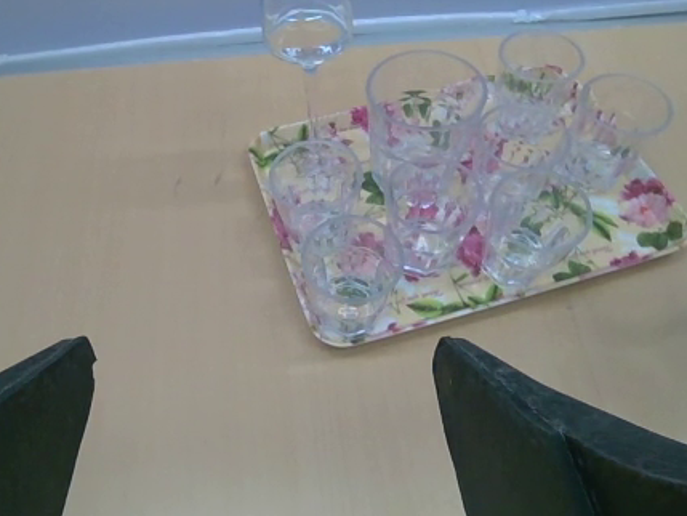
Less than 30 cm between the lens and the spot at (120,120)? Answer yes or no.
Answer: no
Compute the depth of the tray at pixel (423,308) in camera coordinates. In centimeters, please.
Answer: 45.2 cm
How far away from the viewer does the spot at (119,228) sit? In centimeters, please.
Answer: 49.1 cm
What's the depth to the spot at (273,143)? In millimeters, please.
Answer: 535 mm
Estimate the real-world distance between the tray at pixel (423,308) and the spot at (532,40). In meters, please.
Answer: 0.325 m
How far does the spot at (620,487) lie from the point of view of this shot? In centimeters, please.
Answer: 7.1 cm
